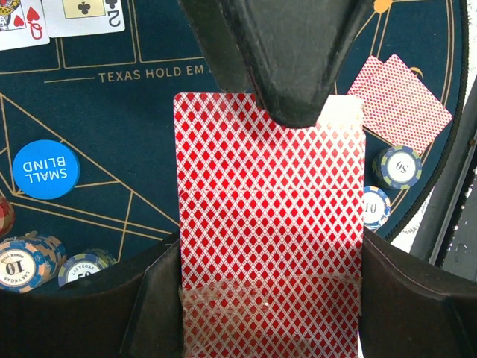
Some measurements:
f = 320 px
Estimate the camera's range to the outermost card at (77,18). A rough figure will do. 27 centimetres.
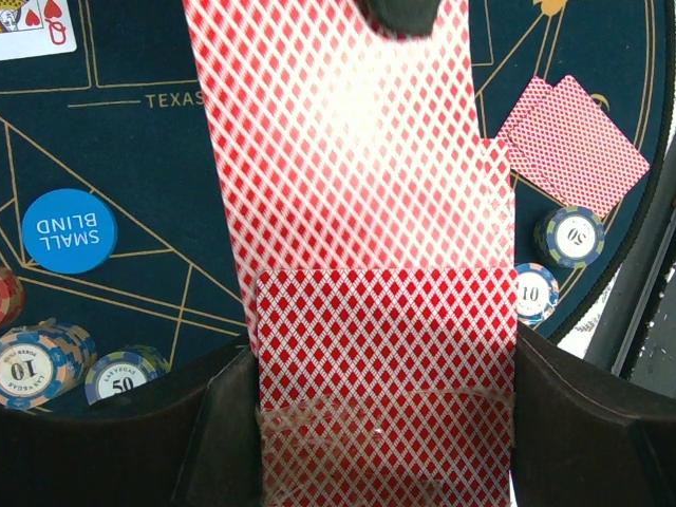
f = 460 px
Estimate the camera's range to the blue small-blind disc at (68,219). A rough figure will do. 26 centimetres.
